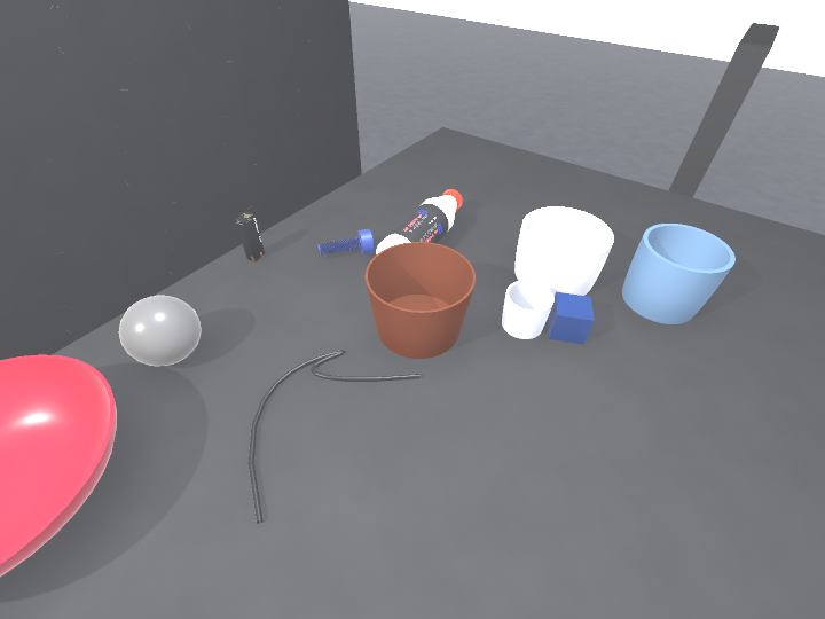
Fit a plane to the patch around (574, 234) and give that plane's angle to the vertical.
2 deg
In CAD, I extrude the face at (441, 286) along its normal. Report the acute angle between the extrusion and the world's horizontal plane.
7 deg
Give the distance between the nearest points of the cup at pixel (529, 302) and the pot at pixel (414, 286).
3.9 cm
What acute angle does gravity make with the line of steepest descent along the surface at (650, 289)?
3 deg
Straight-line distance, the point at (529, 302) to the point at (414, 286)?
12.8 cm
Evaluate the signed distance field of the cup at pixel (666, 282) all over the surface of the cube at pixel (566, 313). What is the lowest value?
6.2 cm
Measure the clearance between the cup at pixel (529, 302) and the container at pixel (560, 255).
2.8 cm
